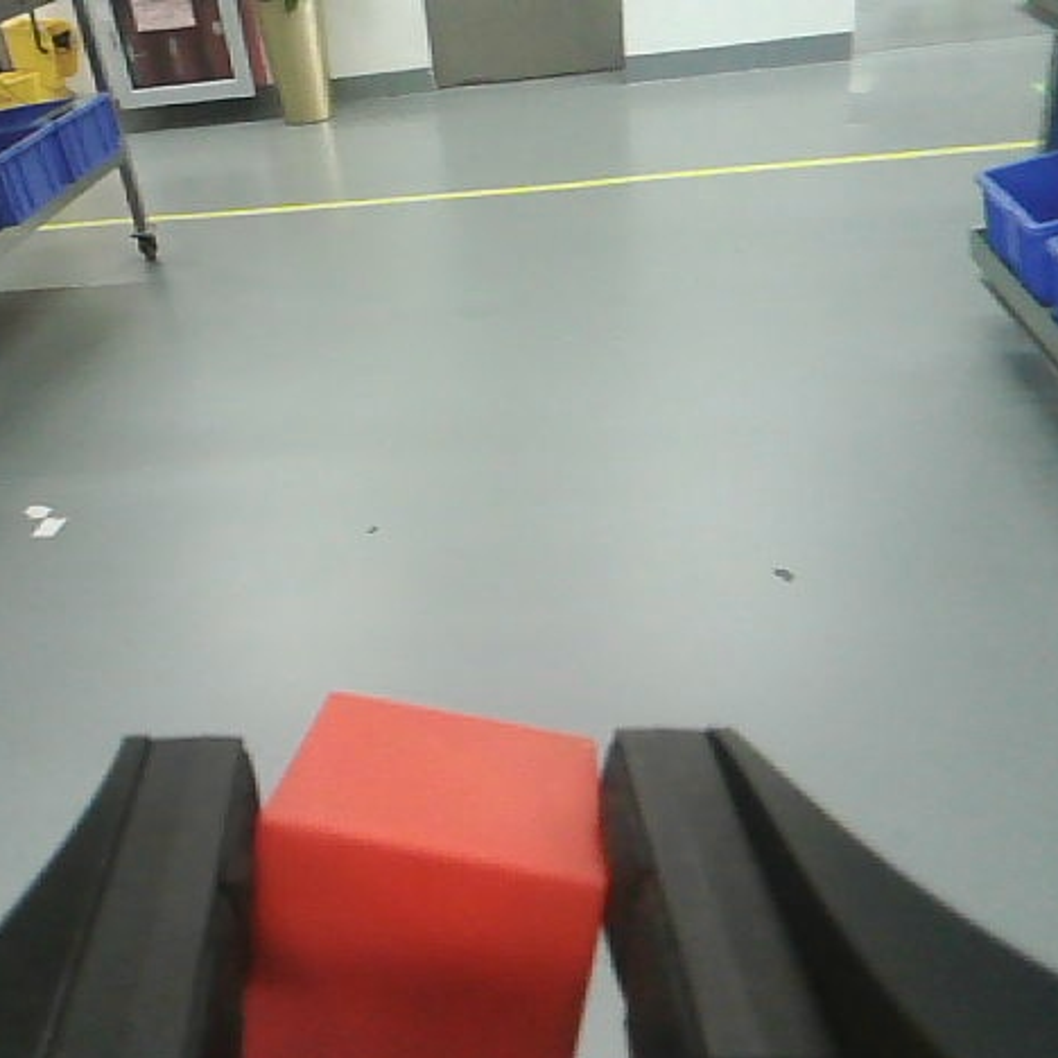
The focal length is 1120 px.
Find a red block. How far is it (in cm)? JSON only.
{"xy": [435, 876], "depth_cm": 10.4}
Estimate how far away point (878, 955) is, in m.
0.077
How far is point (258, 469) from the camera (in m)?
2.273
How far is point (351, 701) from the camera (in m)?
0.126
